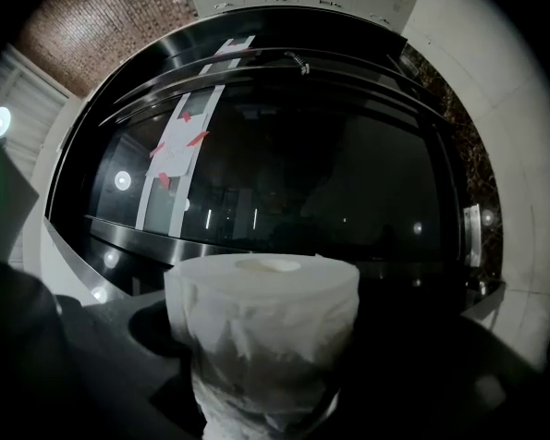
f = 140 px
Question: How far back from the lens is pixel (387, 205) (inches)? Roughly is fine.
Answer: Looks like 14 inches.

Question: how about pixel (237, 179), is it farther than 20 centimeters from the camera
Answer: Yes.

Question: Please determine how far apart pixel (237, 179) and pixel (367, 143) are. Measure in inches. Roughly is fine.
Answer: Somewhere around 18 inches.

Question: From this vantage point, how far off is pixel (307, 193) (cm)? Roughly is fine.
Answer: Looks like 38 centimeters.

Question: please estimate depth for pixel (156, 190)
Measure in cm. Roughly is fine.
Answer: Close to 43 centimeters.

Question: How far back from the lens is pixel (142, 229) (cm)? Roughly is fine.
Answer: 41 centimeters, roughly.

